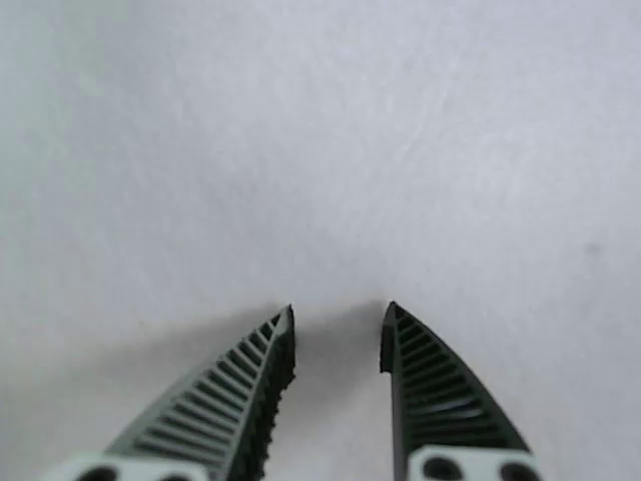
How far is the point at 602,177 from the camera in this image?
0.14 meters

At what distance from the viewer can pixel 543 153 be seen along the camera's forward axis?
0.14 meters

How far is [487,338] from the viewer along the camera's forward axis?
0.13 meters

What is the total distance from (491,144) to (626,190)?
1.74 inches

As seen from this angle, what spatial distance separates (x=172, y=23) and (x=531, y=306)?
13.3 cm

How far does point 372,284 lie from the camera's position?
0.13 metres

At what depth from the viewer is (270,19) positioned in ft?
0.44

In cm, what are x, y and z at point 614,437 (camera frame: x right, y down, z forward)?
(8.8, 5.8, 13.4)

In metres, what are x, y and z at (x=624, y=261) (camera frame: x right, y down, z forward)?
(0.093, 0.006, 0.138)

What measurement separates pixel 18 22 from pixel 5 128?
3.0 cm

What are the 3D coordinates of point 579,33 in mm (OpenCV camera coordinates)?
(81, -65, 142)

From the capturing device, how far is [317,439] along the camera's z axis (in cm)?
12.5

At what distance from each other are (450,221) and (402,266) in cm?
2.0

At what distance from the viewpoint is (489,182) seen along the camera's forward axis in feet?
0.46

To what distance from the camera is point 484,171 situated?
5.49 inches

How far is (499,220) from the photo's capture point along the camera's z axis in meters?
0.14

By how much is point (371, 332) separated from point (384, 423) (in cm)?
2.6
